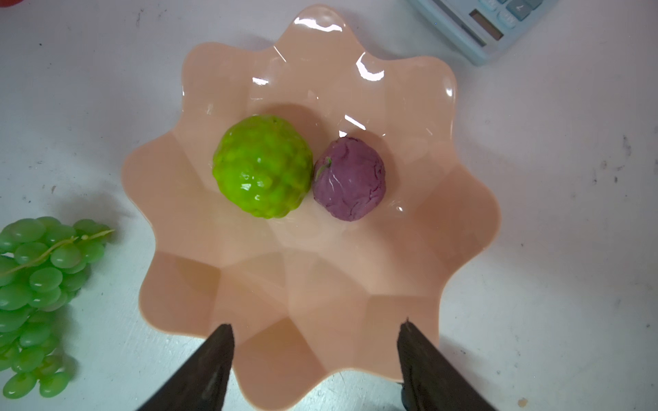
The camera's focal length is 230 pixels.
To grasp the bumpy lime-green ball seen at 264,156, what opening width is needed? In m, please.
Approximately 0.07 metres
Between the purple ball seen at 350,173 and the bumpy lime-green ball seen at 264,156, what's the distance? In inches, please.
Approximately 2 inches
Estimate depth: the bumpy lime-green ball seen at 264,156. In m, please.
Approximately 0.15 metres
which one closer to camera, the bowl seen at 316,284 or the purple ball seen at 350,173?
The purple ball
